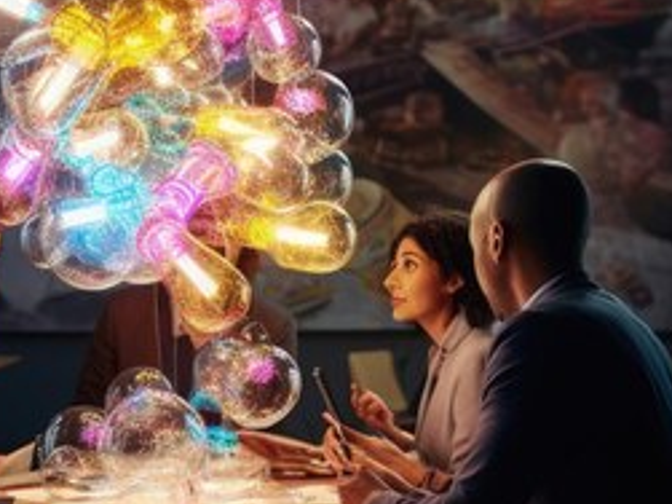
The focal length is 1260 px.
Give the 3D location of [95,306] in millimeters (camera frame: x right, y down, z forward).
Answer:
(-1814, 412, 9336)

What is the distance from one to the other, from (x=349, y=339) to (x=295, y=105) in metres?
6.39

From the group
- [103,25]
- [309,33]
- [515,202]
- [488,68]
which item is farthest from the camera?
[488,68]

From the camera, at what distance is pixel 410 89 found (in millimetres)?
9711

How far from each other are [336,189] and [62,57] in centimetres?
85

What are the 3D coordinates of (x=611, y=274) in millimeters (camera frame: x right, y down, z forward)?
(2041, 177, 9661)

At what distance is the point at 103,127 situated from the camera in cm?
273

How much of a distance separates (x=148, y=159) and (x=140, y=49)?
0.83 ft

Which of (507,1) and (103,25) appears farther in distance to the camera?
(507,1)

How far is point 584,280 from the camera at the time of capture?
2.25m

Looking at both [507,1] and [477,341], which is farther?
[507,1]

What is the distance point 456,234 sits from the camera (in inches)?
129

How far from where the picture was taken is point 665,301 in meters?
9.67

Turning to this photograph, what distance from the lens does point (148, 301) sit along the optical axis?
13.1ft

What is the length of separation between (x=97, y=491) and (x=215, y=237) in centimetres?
77

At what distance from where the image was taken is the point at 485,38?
32.0ft

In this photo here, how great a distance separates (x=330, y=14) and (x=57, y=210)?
714 cm

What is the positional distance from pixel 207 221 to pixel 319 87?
0.50 m

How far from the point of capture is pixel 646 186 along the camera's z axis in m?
9.72

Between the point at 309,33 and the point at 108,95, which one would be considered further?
the point at 309,33

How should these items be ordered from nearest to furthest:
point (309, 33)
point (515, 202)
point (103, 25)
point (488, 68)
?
point (515, 202) → point (103, 25) → point (309, 33) → point (488, 68)

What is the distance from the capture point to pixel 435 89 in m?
9.71

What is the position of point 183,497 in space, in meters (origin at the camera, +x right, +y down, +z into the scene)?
(-0.29, 0.47, 2.37)
